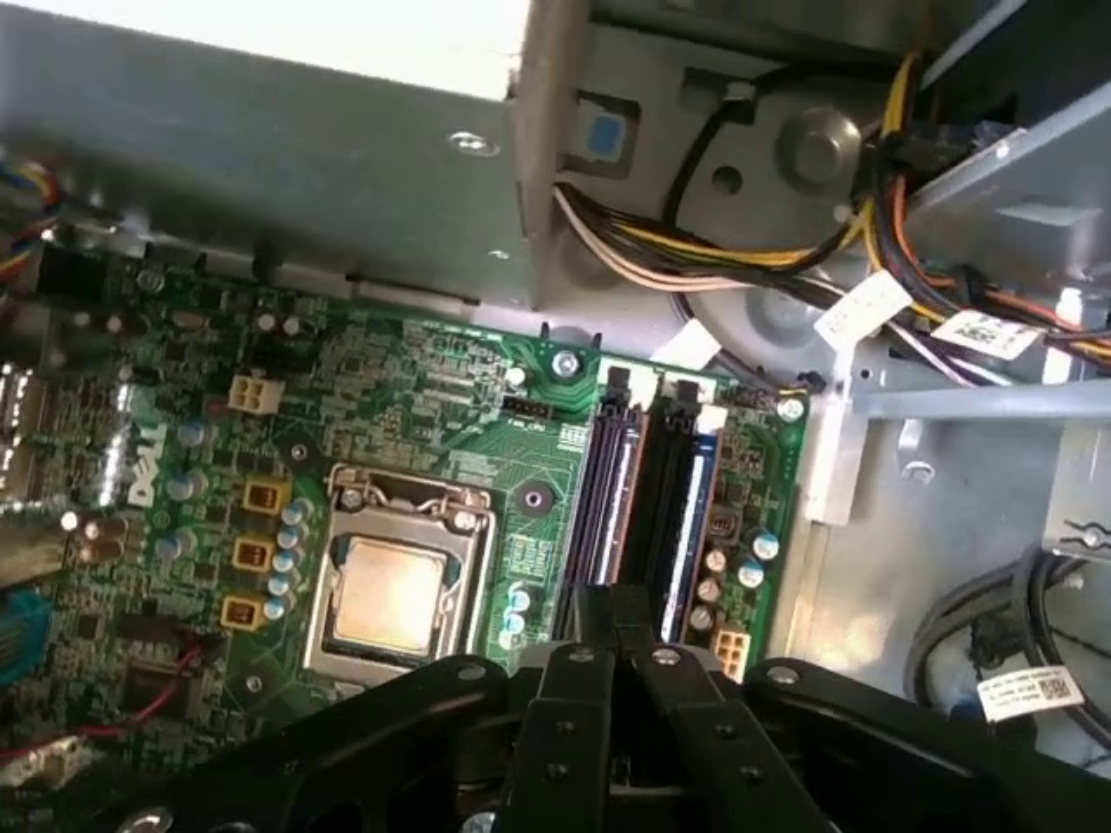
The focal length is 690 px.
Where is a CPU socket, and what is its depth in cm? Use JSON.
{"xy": [410, 538], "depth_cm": 21.1}
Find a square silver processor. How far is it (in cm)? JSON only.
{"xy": [387, 589], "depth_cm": 21.1}
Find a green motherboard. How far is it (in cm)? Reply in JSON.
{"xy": [337, 493], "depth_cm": 21.3}
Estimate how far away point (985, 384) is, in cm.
21.7
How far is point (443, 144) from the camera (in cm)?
8.9
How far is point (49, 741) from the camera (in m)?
0.21
